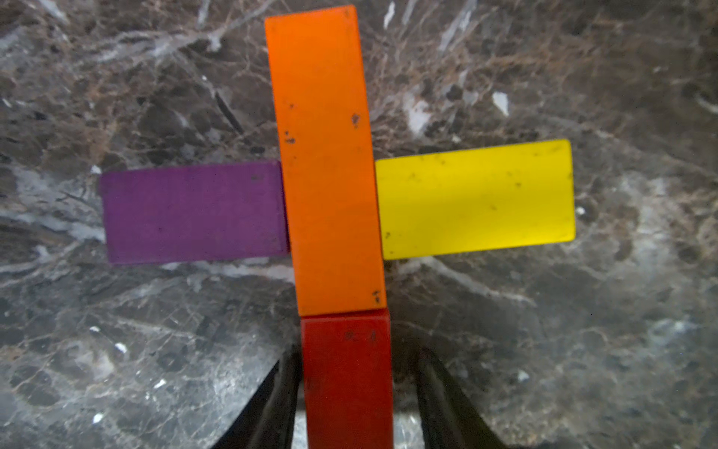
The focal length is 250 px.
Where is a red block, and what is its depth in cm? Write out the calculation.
Position in the image: (348, 381)
Edges: (303, 382), (392, 378)
Span in pixels = √((392 − 303)² + (382 − 378)²) = 89 px
Physical span ≈ 2.9 cm
Distance = focal length × physical span ÷ span in pixels = 250 × 2.9 ÷ 89 = 8.1 cm
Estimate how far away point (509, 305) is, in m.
0.095
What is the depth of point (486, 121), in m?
0.091
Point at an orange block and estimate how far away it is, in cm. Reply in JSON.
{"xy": [326, 155], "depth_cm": 7.8}
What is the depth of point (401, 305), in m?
0.095
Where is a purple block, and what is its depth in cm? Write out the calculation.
Position in the image: (195, 211)
Edges: (103, 220), (285, 207)
Span in pixels = √((285 − 103)² + (220 − 207)²) = 182 px
Physical span ≈ 5.9 cm
Distance = focal length × physical span ÷ span in pixels = 250 × 5.9 ÷ 182 = 8.1 cm
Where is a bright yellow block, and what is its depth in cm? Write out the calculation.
Position in the image: (476, 198)
Edges: (379, 209), (573, 189)
Span in pixels = √((573 − 379)² + (209 − 189)²) = 195 px
Physical span ≈ 6.0 cm
Distance = focal length × physical span ÷ span in pixels = 250 × 6.0 ÷ 195 = 7.7 cm
